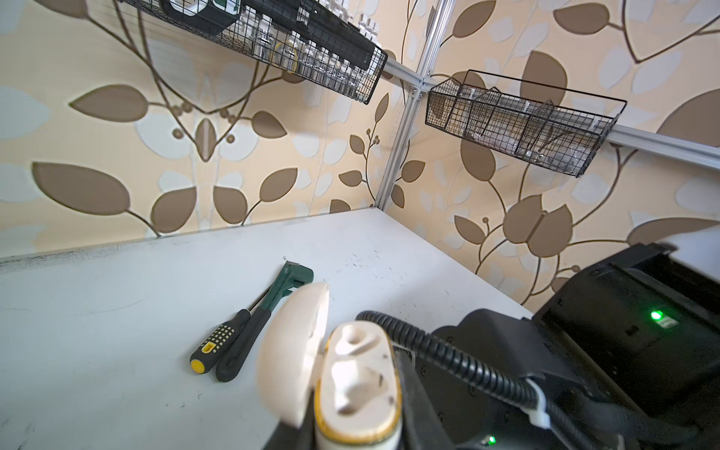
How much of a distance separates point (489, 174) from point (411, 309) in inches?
17.83

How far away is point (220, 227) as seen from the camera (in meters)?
0.579

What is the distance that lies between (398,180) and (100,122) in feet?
2.536

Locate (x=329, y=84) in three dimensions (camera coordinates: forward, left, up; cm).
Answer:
(42.3, 5.1, 22.0)

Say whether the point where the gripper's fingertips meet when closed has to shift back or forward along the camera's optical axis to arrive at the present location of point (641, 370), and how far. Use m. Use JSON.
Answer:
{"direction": "forward", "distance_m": 0.047}

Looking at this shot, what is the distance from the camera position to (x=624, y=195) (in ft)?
1.782

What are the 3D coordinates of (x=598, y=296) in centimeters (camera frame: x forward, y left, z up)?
(16.8, -16.0, -4.5)

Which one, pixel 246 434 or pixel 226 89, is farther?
pixel 226 89

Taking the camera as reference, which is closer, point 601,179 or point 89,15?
point 89,15

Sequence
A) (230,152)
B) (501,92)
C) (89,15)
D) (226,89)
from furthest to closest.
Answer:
(501,92)
(230,152)
(226,89)
(89,15)

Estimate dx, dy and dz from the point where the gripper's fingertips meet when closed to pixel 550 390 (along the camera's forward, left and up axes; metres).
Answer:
(0.031, -0.096, -0.026)

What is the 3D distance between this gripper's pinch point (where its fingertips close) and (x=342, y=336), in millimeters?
16

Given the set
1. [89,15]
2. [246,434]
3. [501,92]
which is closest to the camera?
[246,434]

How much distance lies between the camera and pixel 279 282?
43.5 cm

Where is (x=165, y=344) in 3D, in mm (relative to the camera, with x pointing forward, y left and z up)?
(315, 243, -141)

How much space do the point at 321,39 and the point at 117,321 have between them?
18.01 inches

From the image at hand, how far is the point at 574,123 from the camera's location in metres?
0.556

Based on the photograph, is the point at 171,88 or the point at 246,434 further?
the point at 171,88

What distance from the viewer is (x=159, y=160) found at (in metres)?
0.444

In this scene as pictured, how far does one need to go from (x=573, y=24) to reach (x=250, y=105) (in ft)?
2.395

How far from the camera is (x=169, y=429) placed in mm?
249

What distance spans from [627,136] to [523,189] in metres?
0.208

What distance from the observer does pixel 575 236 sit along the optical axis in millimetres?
608

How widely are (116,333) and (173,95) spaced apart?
1.128 feet

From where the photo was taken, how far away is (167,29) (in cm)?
37.8

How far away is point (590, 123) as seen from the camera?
0.539 m

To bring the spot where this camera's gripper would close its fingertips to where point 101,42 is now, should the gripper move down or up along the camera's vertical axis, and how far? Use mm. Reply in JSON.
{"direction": "up", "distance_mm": 281}
